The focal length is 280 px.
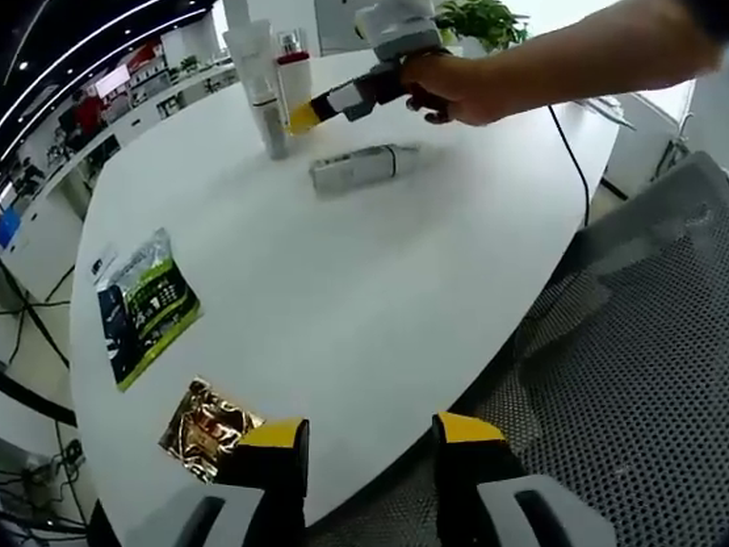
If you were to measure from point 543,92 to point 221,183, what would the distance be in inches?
14.25

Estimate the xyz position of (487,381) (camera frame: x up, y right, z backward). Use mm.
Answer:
(-66, 76, -149)

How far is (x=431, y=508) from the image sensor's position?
105 millimetres

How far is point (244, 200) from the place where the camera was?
0.271 m

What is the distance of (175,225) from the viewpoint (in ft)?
0.861

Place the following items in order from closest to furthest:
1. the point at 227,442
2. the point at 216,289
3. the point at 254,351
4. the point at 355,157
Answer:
the point at 227,442 < the point at 254,351 < the point at 216,289 < the point at 355,157

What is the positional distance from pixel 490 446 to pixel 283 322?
147 millimetres

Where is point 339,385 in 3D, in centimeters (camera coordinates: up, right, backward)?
(-6.5, -1.5, -15.1)

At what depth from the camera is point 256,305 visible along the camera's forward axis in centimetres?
18.9

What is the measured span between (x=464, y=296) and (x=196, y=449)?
207mm

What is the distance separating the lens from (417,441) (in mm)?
129

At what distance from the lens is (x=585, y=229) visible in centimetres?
22.3

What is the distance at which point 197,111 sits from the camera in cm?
62.3

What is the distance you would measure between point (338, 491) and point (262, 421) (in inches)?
2.37

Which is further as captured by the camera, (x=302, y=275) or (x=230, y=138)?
(x=230, y=138)

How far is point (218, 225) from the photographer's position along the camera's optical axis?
0.250 m

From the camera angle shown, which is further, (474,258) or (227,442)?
(474,258)

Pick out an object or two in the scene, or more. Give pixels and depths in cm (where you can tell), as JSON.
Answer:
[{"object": "grey mesh chair", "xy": [649, 341]}, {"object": "gold foil packet", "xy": [206, 429], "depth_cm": 13.4}, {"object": "standing group", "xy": [272, 84], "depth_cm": 25.5}, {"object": "white table", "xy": [367, 275], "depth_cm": 19.9}]
